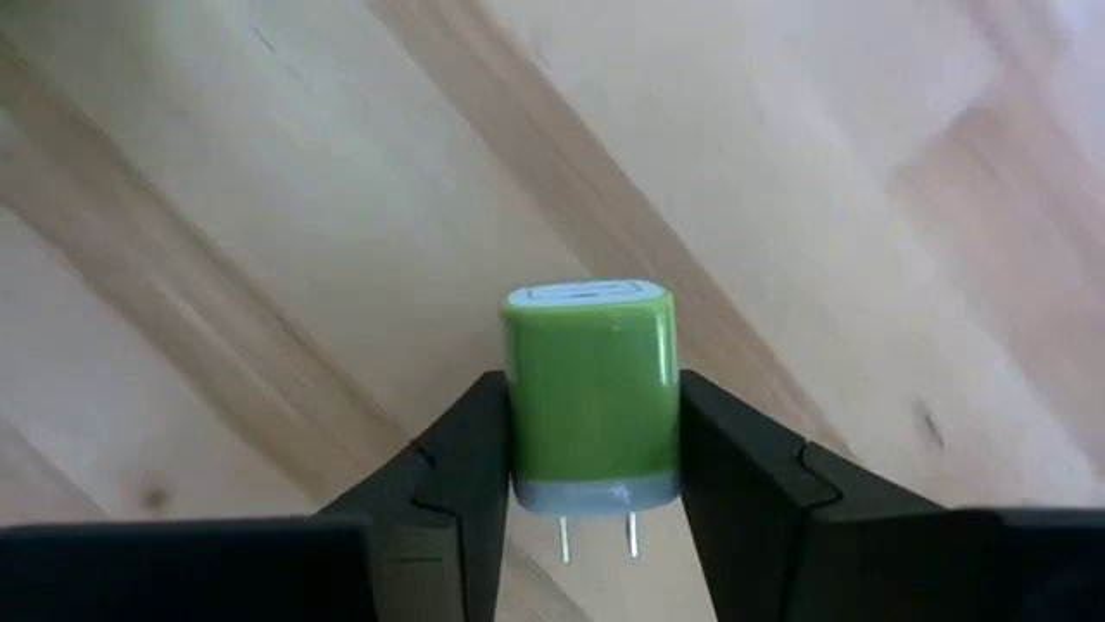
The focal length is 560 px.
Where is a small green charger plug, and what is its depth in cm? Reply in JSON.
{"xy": [589, 401], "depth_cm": 8.7}
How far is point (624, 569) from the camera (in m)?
0.131
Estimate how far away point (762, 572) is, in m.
0.069
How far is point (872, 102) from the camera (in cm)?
12.7
